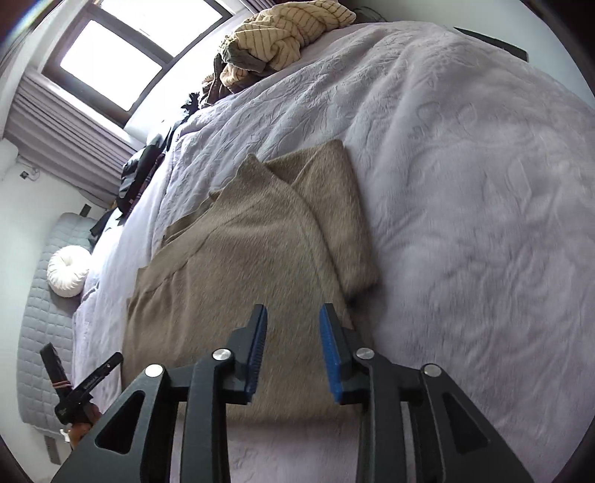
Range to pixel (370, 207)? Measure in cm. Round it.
17 cm
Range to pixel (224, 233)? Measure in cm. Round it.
25 cm
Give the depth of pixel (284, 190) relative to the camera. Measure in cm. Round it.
22 cm
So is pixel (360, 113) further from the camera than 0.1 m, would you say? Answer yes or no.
yes
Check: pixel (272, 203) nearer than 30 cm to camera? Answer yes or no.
yes
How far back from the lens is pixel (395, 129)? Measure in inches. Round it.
7 in
